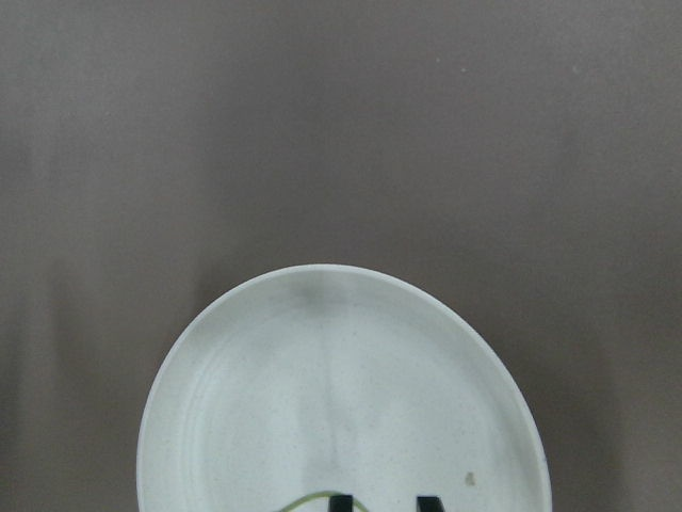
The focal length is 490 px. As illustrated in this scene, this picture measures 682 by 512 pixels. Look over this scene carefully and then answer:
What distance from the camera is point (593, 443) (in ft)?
0.720

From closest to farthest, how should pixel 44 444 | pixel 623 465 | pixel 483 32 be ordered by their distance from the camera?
pixel 623 465 < pixel 483 32 < pixel 44 444

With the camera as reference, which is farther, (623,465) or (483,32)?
(483,32)

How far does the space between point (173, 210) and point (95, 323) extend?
0.087m

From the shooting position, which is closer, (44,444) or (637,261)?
(637,261)

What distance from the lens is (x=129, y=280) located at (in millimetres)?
303

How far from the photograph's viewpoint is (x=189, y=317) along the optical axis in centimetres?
28.9

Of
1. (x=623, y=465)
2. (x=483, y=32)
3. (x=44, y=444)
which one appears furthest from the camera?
(x=44, y=444)

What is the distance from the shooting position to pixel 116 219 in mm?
311

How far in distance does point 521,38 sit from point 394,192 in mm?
98

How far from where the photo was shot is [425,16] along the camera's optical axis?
0.862 ft

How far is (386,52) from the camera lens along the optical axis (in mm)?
268

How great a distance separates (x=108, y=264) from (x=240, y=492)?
15.9 cm

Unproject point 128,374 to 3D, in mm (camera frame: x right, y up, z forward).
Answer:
(-129, -73, 297)

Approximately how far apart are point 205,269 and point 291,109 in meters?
0.105

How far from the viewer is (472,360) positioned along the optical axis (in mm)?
221

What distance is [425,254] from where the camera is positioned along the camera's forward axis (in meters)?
0.251

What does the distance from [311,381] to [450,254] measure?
9.7 cm

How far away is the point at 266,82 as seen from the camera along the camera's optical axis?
288mm

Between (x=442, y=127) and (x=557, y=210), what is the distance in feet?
0.231

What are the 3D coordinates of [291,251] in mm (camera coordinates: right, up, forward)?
(-28, 2, 273)

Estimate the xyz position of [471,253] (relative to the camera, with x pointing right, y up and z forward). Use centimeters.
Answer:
(6.4, 0.1, 24.4)

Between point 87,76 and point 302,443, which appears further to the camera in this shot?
point 87,76
